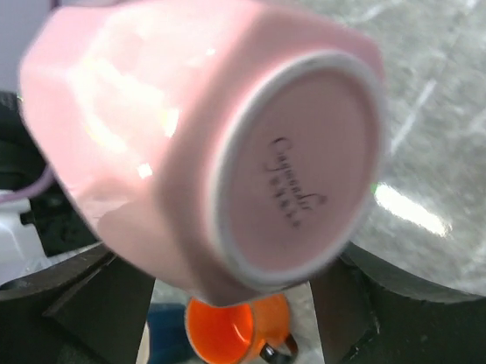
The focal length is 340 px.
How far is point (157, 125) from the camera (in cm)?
5.3
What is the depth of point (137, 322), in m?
0.116
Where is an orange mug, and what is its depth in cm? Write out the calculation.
Pixel: (232, 335)
Edges: (188, 335), (289, 330)
Apparent span = √((289 − 188)² + (335 − 330)²) = 101 px
Actual span ≈ 10.9 cm
Distance = focal length × actual span / apparent span = 340 × 10.9 / 101 = 36.7 cm
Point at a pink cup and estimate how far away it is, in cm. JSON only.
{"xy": [205, 114], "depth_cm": 5.1}
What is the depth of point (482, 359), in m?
0.043
